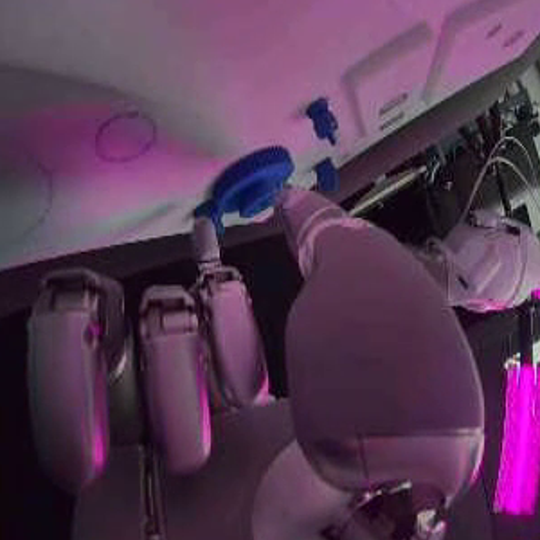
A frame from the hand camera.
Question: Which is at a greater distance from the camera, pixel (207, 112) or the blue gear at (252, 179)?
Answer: the blue gear at (252, 179)

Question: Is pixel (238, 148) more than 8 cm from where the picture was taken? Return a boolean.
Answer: true

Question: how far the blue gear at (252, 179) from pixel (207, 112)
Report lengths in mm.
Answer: 59 mm

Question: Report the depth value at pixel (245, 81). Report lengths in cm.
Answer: 8.4 cm

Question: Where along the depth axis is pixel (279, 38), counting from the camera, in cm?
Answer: 6.9 cm

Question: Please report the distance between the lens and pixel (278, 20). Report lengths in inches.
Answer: 2.4 in

